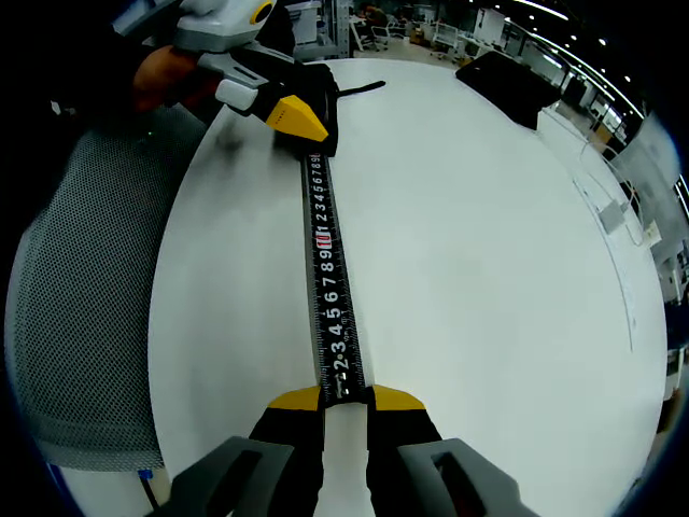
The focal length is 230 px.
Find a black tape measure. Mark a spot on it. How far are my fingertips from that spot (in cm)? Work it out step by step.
Where the fingertips would meet: at (353, 377), depth ≈ 12.5 cm
Black tape measure: at (336, 339), depth ≈ 11.7 cm
Forward = object depth − fingertip depth = 11.7 − 12.5 = -0.8 cm
Right of the fingertips ≈ -0.9 cm
Down from the fingertips ≈ -2.7 cm
Straight-line distance = √(forward² + right² + down²) = √((-0.8)² + (-0.9)² + (-2.7)²) = 3.0 cm
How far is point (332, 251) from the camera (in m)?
0.14
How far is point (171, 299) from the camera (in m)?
0.14
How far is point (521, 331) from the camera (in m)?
0.14
